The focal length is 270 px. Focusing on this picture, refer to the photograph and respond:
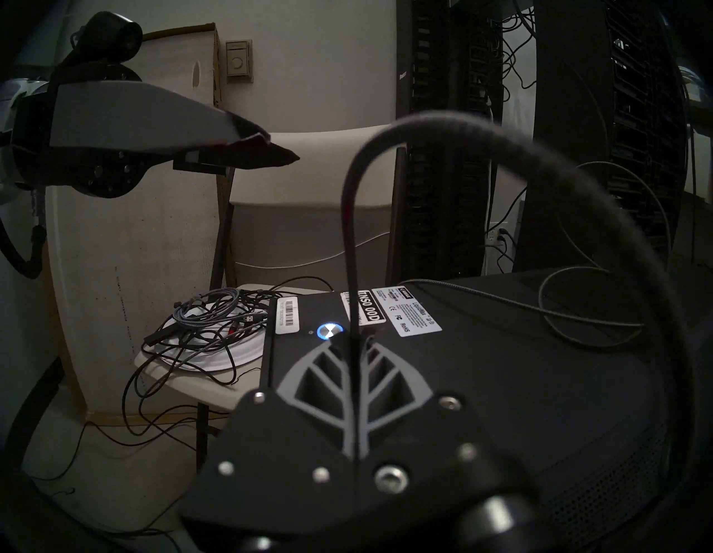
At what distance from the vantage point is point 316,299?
220 mm

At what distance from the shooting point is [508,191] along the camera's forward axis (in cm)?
116.7

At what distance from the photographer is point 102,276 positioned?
2.361 feet

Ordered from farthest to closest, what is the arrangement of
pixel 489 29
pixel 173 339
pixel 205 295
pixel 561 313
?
pixel 489 29, pixel 205 295, pixel 173 339, pixel 561 313

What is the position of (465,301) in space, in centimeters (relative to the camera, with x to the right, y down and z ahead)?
(9.1, 2.5, 21.4)

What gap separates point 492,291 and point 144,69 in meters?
1.048

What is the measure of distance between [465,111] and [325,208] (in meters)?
0.593

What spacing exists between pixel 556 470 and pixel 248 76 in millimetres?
1083

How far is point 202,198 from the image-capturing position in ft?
2.454

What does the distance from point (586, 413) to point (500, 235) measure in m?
1.271

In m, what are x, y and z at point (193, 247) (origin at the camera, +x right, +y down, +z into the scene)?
(-0.470, -0.067, 0.767)

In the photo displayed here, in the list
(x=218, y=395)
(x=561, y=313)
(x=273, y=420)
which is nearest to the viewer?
(x=273, y=420)

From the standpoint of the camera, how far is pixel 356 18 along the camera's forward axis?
0.790 m

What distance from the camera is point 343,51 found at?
2.709 ft

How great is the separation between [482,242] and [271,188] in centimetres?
81.3

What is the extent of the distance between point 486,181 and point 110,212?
125.6 centimetres

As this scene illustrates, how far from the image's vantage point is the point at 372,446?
0.064 m

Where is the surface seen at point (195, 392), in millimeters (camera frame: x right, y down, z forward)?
(-256, 199, 409)

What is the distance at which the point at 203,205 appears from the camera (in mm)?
753

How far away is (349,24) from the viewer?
2.606 ft

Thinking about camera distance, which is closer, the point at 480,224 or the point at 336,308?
the point at 336,308

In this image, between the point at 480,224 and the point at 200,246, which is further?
the point at 480,224
